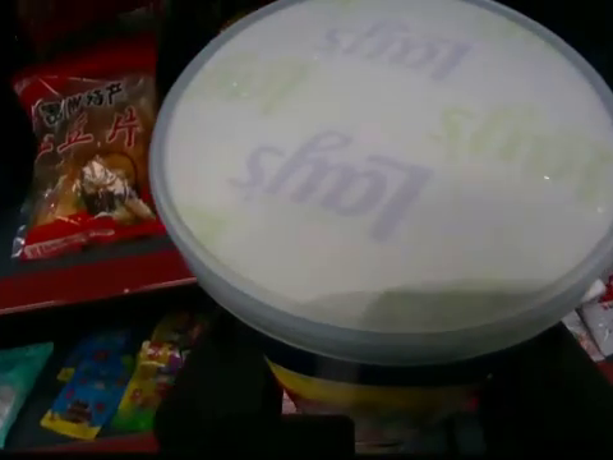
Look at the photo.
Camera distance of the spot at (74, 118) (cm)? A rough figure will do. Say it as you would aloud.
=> fifty centimetres
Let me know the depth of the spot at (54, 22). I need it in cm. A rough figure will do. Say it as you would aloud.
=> fifty-eight centimetres
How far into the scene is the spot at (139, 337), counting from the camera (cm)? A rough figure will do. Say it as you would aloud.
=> eighty-eight centimetres
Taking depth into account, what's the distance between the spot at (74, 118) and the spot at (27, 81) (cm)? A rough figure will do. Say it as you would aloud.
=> nine centimetres
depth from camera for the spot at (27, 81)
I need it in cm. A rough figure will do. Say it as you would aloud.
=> fifty-three centimetres
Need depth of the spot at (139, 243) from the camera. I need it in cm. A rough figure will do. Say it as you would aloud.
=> forty-five centimetres
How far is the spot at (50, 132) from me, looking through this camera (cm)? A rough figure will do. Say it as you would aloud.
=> fifty-two centimetres
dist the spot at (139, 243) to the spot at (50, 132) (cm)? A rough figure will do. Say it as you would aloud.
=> nineteen centimetres
